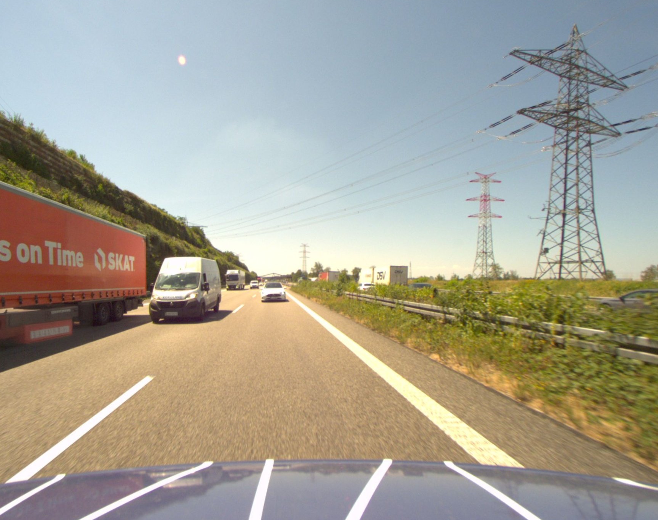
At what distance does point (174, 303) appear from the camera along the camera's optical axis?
1234cm

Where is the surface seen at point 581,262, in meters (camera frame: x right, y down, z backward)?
(33.60, 0.70, -55.03)

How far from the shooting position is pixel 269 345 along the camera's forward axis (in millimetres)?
8671

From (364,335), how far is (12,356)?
29.8 ft

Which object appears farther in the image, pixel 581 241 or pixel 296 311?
pixel 581 241

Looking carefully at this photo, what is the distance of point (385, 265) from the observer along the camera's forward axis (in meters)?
54.3

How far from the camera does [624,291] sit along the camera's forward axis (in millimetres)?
30670

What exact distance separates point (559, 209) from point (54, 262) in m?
64.8

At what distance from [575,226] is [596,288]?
32.3 m

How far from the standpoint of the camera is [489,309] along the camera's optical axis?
7920 millimetres

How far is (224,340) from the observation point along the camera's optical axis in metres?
9.32

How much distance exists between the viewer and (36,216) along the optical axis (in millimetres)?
8321

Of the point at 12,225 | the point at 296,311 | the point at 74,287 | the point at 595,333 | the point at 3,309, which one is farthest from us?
the point at 296,311

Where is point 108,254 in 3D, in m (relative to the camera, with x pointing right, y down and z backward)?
(-8.63, -0.25, -12.22)

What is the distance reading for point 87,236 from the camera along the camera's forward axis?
1089 centimetres

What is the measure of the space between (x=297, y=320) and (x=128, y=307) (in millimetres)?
7661

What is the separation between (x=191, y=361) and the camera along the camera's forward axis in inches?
270

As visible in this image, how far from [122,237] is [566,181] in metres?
66.1

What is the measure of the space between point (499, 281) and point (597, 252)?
65.0 ft

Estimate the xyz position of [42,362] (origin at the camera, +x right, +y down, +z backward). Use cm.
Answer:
(-625, 221, -645)

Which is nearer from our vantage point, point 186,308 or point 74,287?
point 74,287

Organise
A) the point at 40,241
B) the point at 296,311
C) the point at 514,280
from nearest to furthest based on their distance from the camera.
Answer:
1. the point at 40,241
2. the point at 296,311
3. the point at 514,280
